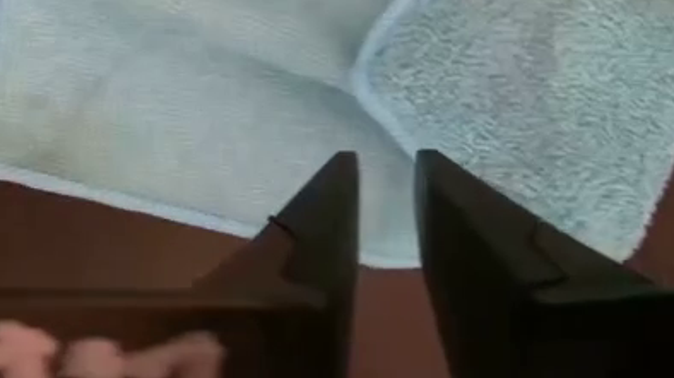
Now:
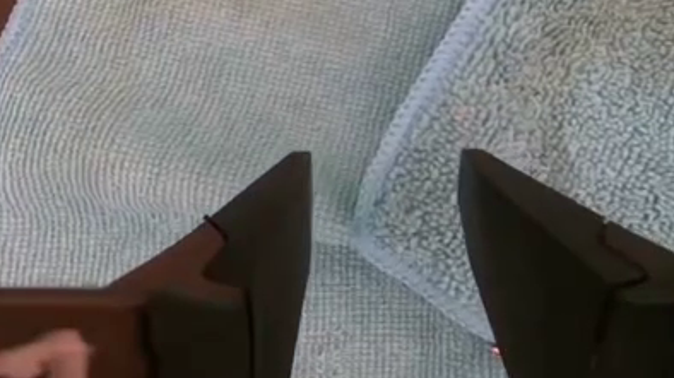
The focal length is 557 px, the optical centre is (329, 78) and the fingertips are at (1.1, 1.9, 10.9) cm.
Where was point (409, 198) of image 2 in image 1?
[406, 56]
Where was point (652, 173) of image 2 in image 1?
[621, 83]
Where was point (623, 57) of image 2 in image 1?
out of view
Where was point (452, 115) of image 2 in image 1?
out of view
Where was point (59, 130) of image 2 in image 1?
out of view
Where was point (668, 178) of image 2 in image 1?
[632, 90]
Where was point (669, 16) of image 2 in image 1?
out of view
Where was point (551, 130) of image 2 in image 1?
[544, 25]
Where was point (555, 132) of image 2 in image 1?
[547, 28]
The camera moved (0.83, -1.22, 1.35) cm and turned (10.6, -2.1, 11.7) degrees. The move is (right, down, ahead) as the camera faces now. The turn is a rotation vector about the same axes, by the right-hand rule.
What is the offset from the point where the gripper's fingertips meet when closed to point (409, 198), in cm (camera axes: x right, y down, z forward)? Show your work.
In image 1: (406, 56)
Lens distortion: small
Without the rotation = (406, 56) rotated by (-10.6, 2.1, -11.7) degrees = (432, 142)
Shift in y = 142 − 198 = -56 px
Pixels from centre = 142 − 78 = 64 px
Depth = (focal length × move down − pixels from centre × move ahead) / shift = (557 × (-1.22) − 64 × 1.35) / (-56) = (-679.54 − 86.4) / (-56) = -765.94 / (-56) = 13.7 cm
Right of the camera = (x − centre x) × depth / focal length = (409 − 329) × 13.7 / 557 = 2.0 cm
Down from the camera = (y − centre y) × depth / focal length = (198 − 78) × 13.7 / 557 = 3.0 cm
From the fingertips = (right, down, depth) − fingertips = (2.0, 3.0, 13.7) − (1.1, 1.9, 10.9) = (0.9, 1.1, 2.8) cm
Between the fingers? no
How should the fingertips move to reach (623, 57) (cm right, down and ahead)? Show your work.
In image 1: out of view, so can't triangulate
Depth ≈ 14.6 cm
Right of the camera = (x − centre x) × depth / focal length = (623 − 329) × 14.6 / 557 = 7.7 cm
Down from the camera = (y − centre y) × depth / focal length = (57 − 78) × 14.6 / 557 = -0.6 cm
From the fingertips = (right, down, depth) − fingertips = (7.7, -0.6, 14.6) − (1.1, 1.9, 10.9) = (6.6, -2.5, 3.7) cm
Between the fingers? no
